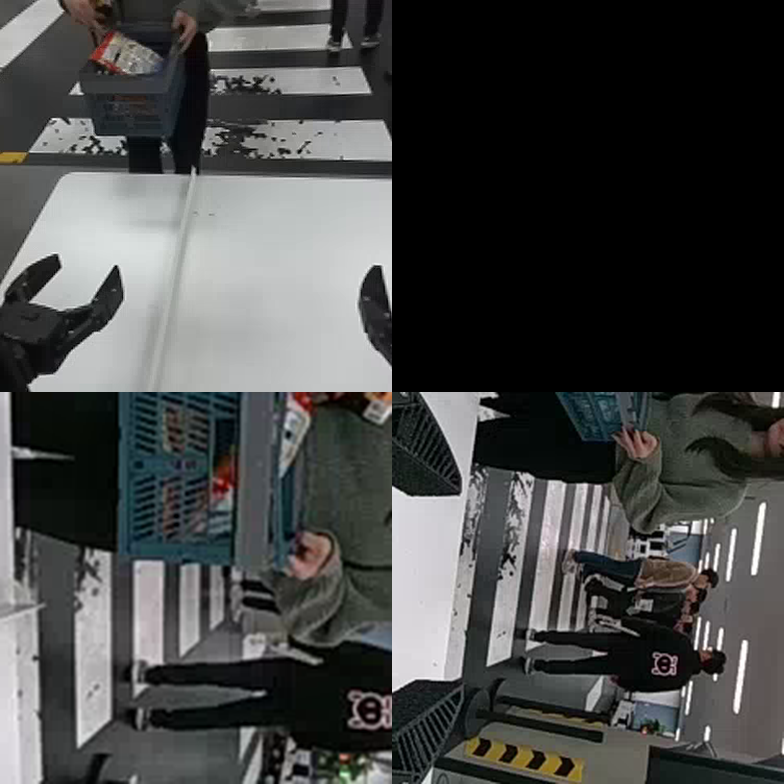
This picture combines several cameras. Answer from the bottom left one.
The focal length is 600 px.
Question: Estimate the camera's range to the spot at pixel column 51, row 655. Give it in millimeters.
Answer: About 2333 mm.

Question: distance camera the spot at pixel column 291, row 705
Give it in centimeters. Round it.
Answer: Around 326 cm.

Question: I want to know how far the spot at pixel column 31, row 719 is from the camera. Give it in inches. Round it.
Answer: Maybe 87 in.

